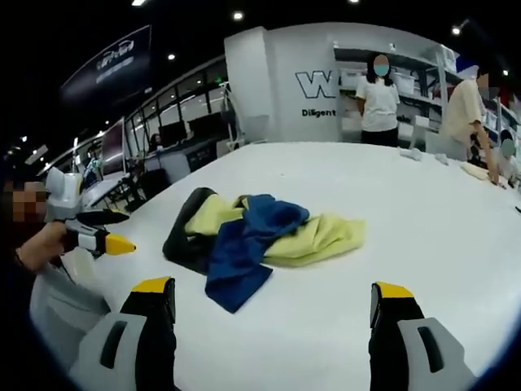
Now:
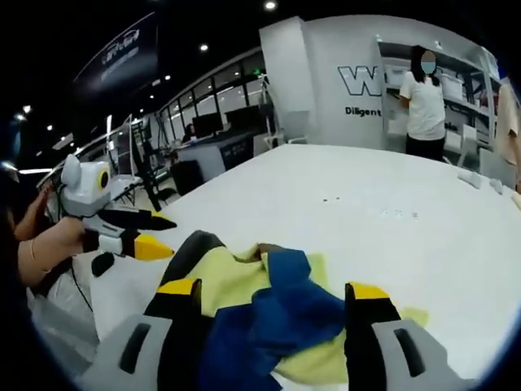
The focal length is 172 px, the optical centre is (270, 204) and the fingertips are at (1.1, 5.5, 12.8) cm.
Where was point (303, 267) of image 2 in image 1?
[271, 199]
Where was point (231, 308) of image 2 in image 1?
[229, 223]
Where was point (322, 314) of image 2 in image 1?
[287, 214]
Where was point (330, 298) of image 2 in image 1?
[292, 205]
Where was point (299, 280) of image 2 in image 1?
[269, 202]
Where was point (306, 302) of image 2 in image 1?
[275, 209]
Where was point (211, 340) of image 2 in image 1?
[213, 253]
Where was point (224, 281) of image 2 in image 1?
[221, 212]
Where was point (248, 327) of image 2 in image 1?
[241, 231]
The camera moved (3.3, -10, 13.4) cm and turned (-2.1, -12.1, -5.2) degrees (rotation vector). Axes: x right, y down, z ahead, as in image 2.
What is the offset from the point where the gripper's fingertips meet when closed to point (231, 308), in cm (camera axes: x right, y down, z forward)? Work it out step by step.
Match in image 1: (229, 223)
Lens distortion: too large to triangulate
Depth ≈ 16.5 cm
Right of the camera ≈ -4.4 cm
Down from the camera ≈ 11.7 cm
From the fingertips = (right, down, depth) - fingertips = (-4.4, 11.7, 16.5) - (1.1, 5.5, 12.8) = (-5.5, 6.2, 3.7) cm
Between the fingers? no
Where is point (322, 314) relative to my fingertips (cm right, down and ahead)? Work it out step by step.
Match in image 1: (287, 214)
Lens distortion: too large to triangulate
Depth ≈ 14.4 cm
Right of the camera ≈ 5.4 cm
Down from the camera ≈ 11.2 cm
From the fingertips = (right, down, depth) - fingertips = (5.4, 11.2, 14.4) - (1.1, 5.5, 12.8) = (4.3, 5.7, 1.6) cm
Between the fingers? no
